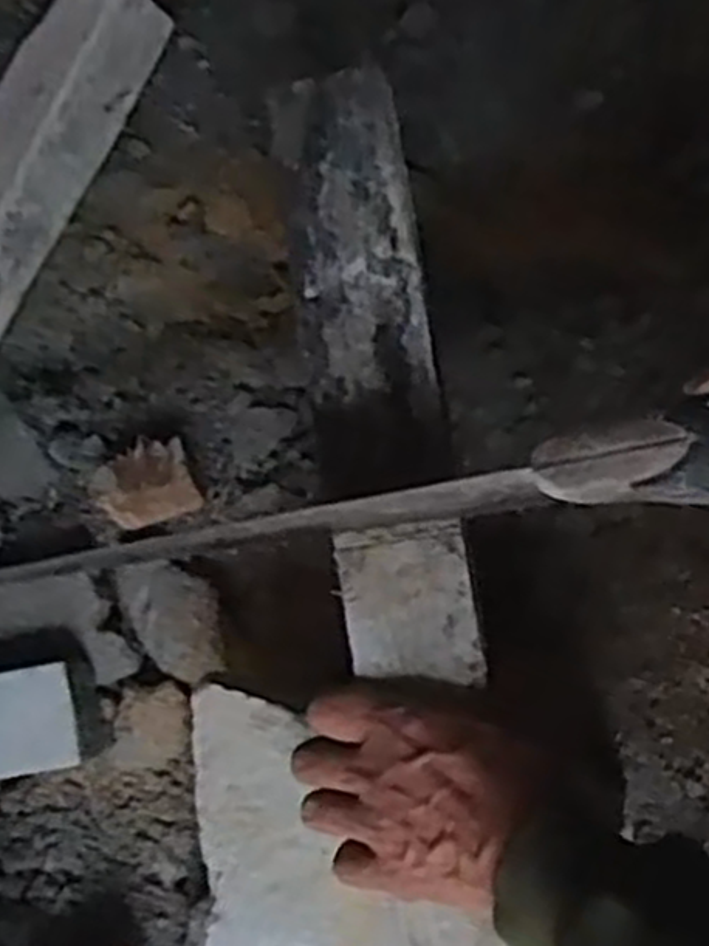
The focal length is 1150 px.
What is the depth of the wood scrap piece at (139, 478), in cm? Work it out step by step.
Endpoints: (92, 502), (189, 464)
Physical size: about 5.9 cm
Size in pixels = sqrt((189 - 92)^2 + (502 - 464)^2) = 104 px
Depth = focal length * physical size / size in pixels = 1150 * 5.9 / 104 = 65.2 cm
